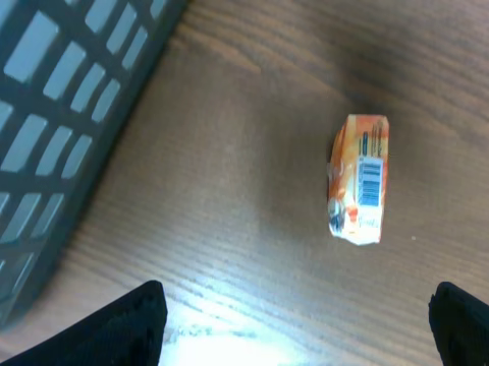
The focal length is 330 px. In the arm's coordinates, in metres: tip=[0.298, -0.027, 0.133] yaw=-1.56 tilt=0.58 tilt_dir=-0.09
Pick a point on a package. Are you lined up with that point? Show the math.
Package: pixel (358, 169)
Where the gripper would land: (279, 254)
Gap right in the picture ≈ 0.044 m
Gap up in the picture ≈ 0.055 m
Picture right, in the arm's axes = (cos(yaw), sin(yaw)) = (cos(-1.56), sin(-1.56)) = (0.011, -1.000)
Picture up, in the arm's axes = (-sin(yaw), cos(yaw)) = (1.000, 0.011)
Move = gap right × picture right + gap up × picture up = 0.044 × (0.011, -1.000) + 0.055 × (1.000, 0.011) = (0.055, -0.043) m
Target = tip + move = (0.298, -0.027) + (0.055, -0.043) = (0.353, -0.070) m
Distance to move = √(0.055² + (-0.043)²) = 0.070 m
Lined up (within 0.02 m)? 0.070 ≥ 0.02, so no
